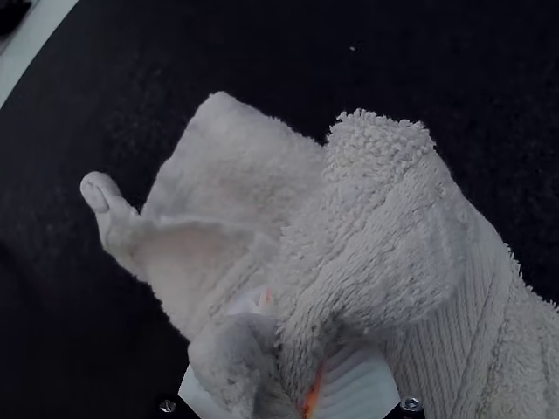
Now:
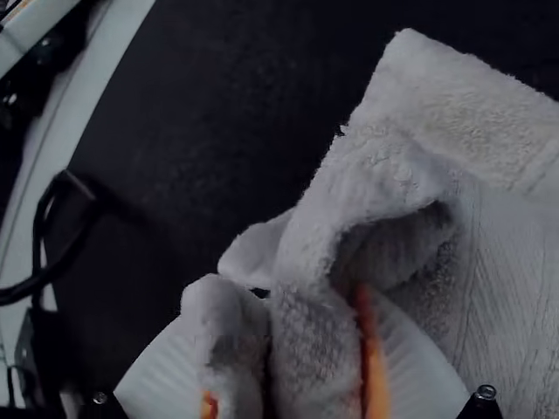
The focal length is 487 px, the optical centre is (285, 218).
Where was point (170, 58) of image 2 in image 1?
[42, 108]
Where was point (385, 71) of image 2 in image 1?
[194, 129]
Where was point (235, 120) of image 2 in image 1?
[84, 170]
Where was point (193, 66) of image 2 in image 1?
[59, 118]
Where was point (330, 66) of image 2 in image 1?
[166, 126]
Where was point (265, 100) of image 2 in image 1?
[109, 154]
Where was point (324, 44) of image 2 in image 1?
[165, 104]
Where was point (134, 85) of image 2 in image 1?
[11, 130]
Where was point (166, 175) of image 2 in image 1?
[26, 217]
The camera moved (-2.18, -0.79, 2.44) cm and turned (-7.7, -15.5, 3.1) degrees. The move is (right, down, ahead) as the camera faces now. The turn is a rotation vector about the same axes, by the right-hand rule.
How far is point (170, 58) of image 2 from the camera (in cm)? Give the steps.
Match in image 1: (42, 108)
Lens distortion: too large to triangulate
Estimated depth ≈ 34.6 cm
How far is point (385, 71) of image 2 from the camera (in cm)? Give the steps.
Match in image 1: (194, 129)
Lens distortion: too large to triangulate
Estimated depth ≈ 15.0 cm
